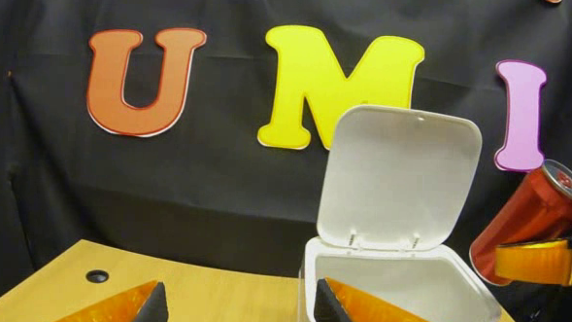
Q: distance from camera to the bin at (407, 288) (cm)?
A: Approximately 37.8 centimetres
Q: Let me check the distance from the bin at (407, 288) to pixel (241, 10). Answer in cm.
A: Approximately 69.3 centimetres
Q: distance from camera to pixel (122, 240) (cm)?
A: Approximately 69.0 centimetres
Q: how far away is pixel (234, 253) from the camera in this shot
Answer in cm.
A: Approximately 69.3 centimetres
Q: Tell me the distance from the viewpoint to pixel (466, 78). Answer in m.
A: Approximately 0.603 metres
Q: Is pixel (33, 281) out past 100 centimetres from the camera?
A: No
